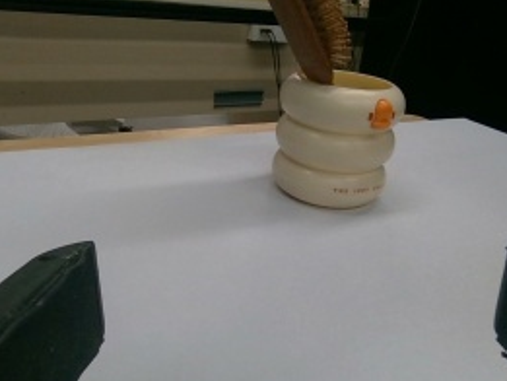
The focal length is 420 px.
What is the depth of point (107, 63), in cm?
135.6
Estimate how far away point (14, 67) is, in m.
1.24
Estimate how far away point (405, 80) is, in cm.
147.2
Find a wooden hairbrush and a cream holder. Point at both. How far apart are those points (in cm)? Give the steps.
Wooden hairbrush: at (311, 16), depth ≈ 28.8 cm
Cream holder: at (338, 119), depth ≈ 31.5 cm
Difference in the image plane ≈ 6.8 cm
Depth difference = 31.5 - 28.8 = 2.7 cm
Distance = √(difference in the image plane² + depth difference²) = √(6.8² + 2.7²) = 7.3 cm
